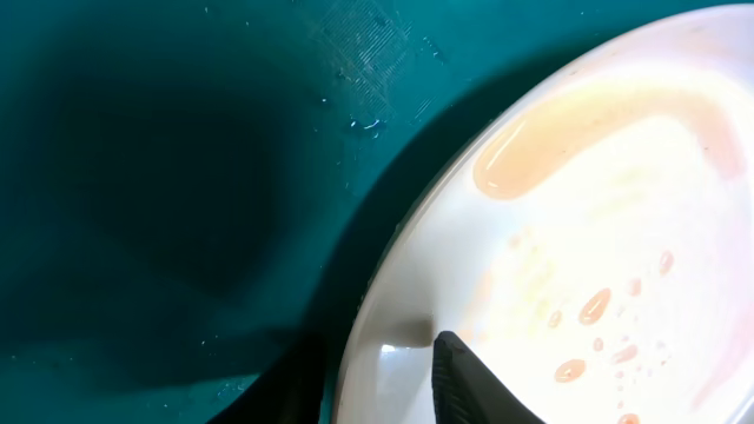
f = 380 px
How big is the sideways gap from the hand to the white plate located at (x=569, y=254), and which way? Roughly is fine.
0.05 m right.
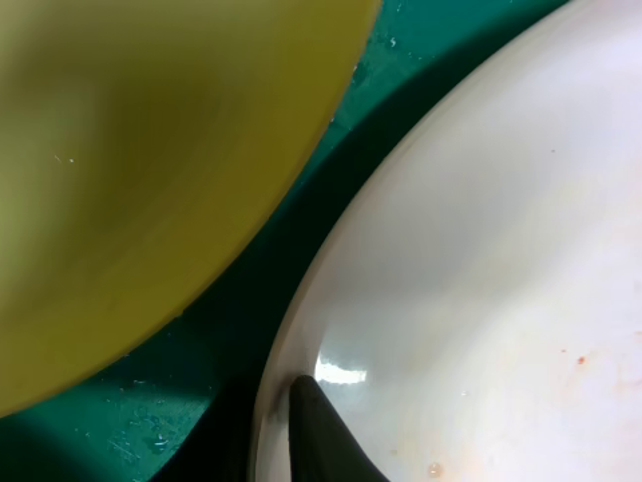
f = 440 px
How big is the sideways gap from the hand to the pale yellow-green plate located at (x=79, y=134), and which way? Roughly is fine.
0.03 m left.
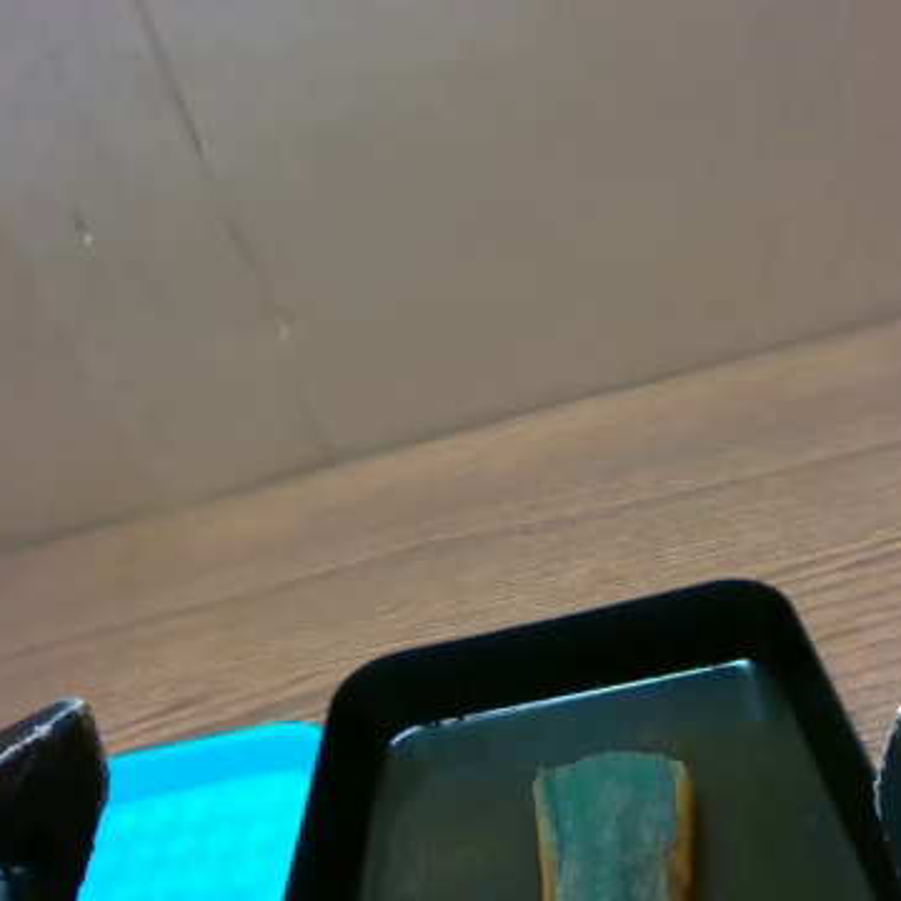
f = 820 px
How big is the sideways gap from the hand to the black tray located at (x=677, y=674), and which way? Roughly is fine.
0.08 m right.
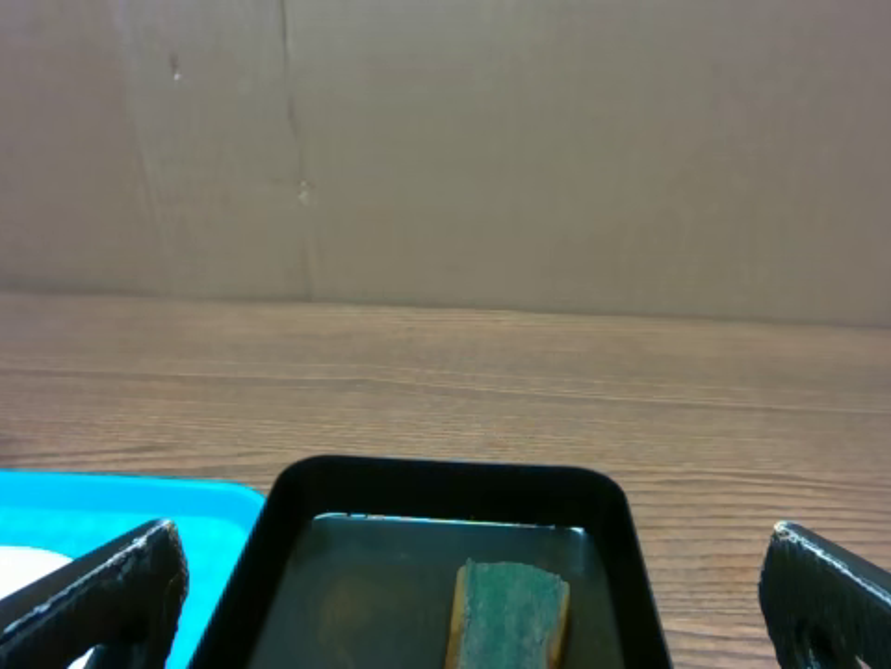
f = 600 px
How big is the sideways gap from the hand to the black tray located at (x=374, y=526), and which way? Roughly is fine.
0.06 m left.
